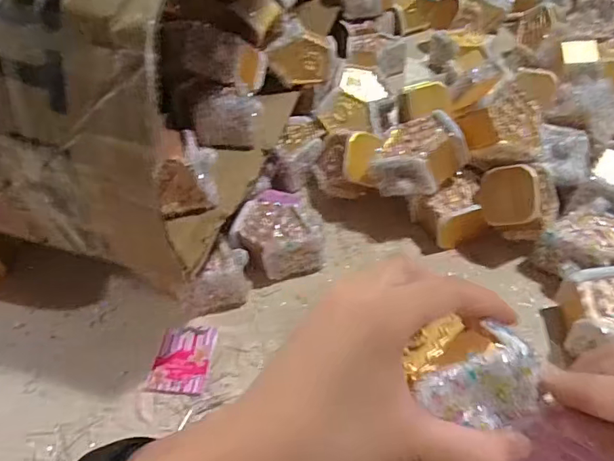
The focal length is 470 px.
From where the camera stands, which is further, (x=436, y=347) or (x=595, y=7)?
(x=595, y=7)

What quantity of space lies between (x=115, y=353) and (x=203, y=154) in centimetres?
18.1

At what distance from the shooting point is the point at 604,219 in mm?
403

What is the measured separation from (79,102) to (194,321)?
0.222 metres

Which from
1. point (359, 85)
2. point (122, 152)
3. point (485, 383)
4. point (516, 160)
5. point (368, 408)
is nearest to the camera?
point (368, 408)

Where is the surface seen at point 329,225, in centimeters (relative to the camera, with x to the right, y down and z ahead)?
(2.3, -0.5, 47.4)

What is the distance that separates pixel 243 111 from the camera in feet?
1.406

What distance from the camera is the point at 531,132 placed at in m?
0.422

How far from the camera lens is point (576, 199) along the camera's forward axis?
0.423 metres

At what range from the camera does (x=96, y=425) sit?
1.162 ft

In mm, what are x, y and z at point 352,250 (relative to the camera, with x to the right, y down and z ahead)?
(44, 19, 451)

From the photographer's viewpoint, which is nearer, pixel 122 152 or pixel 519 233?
pixel 122 152

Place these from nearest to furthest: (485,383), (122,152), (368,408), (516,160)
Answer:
(368,408)
(485,383)
(122,152)
(516,160)

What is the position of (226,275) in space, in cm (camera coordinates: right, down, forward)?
(-6.5, 3.7, 38.6)

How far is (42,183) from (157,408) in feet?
0.614

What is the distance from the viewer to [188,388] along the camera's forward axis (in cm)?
36.4

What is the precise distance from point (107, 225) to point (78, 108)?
0.253ft

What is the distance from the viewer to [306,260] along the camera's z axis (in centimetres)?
41.8

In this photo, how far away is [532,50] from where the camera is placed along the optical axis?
2.093 ft

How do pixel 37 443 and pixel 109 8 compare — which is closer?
pixel 109 8

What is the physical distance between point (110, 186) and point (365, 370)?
0.541ft

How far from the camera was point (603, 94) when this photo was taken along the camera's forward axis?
17.97 inches

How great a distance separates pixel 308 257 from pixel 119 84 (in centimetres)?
23.3
